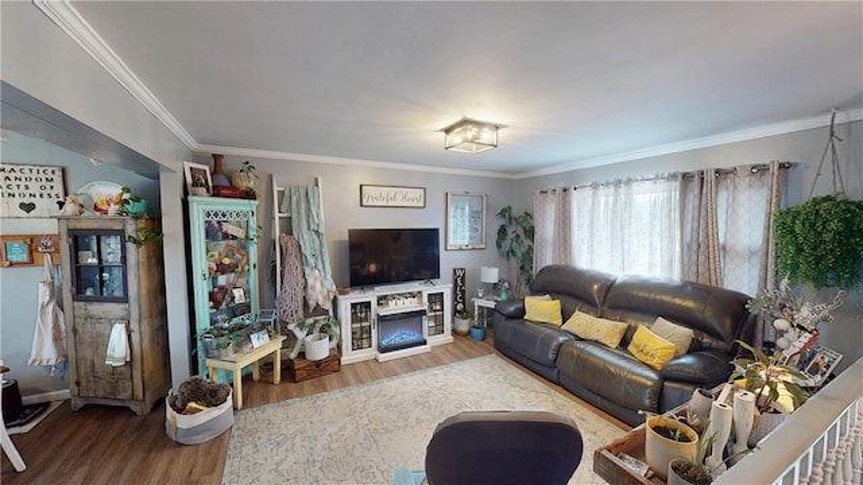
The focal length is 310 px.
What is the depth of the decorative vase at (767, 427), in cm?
129.5
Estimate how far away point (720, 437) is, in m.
1.151
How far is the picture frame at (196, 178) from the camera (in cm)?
282.0
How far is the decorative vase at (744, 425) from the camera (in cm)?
121.6
